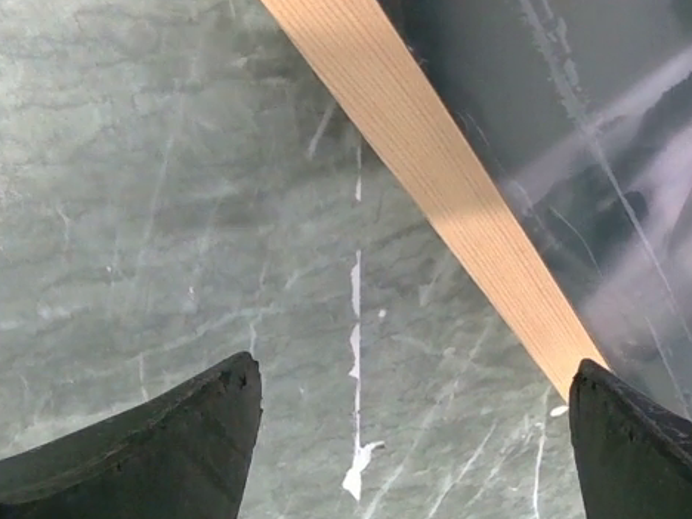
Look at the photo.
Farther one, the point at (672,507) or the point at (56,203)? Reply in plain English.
The more distant is the point at (56,203).

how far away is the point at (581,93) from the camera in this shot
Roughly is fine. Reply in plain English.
It's roughly 0.17 metres from the lens.

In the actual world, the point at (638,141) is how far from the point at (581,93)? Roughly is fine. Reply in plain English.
Straight line: 0.03 metres.

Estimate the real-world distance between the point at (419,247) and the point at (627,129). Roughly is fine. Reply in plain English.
My estimate is 0.07 metres.

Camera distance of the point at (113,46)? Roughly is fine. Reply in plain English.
Maybe 0.16 metres.

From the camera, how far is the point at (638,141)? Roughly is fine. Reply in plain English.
About 0.18 metres.

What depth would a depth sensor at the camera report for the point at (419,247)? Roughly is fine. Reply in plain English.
It's about 0.20 metres away.

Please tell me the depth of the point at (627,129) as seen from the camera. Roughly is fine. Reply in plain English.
0.18 metres or so.

